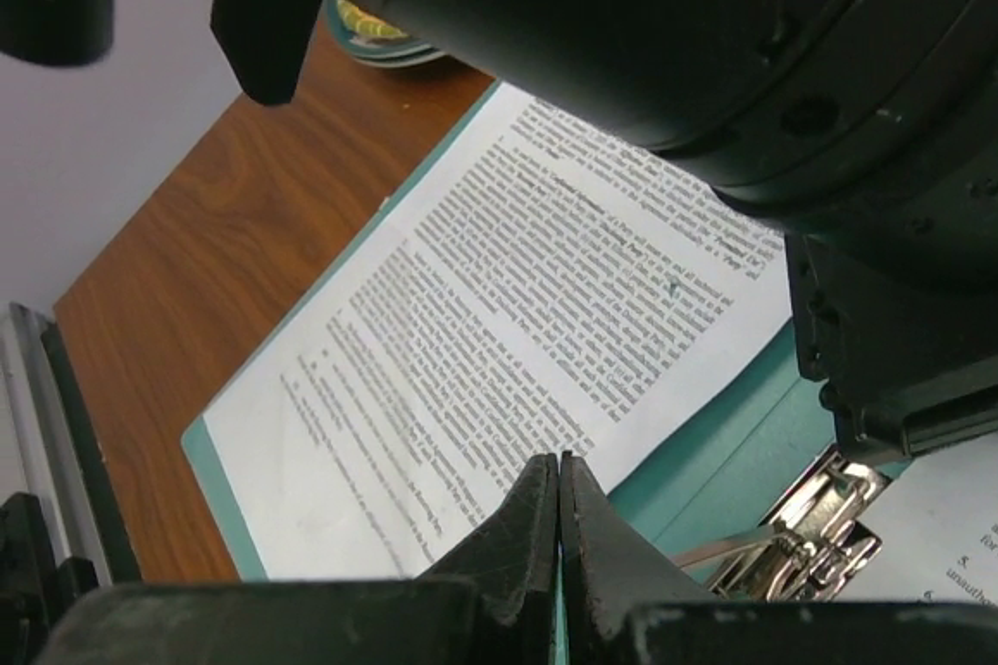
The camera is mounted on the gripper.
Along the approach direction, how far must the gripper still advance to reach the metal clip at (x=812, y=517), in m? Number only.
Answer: 0.016
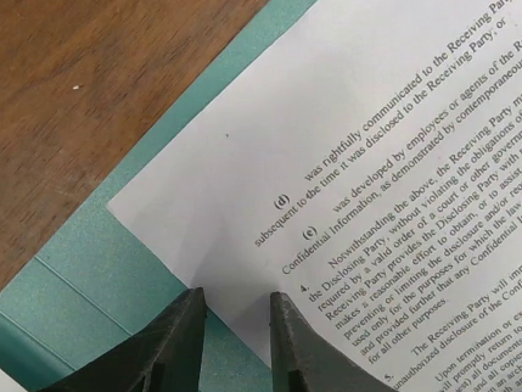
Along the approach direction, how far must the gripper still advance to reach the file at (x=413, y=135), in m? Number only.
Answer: 0.033
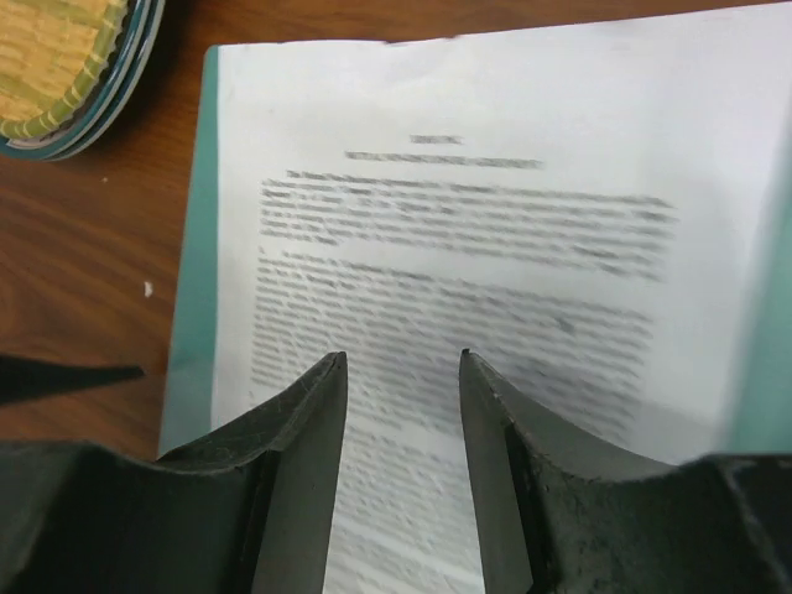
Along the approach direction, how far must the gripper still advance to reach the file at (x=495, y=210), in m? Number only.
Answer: 0.050
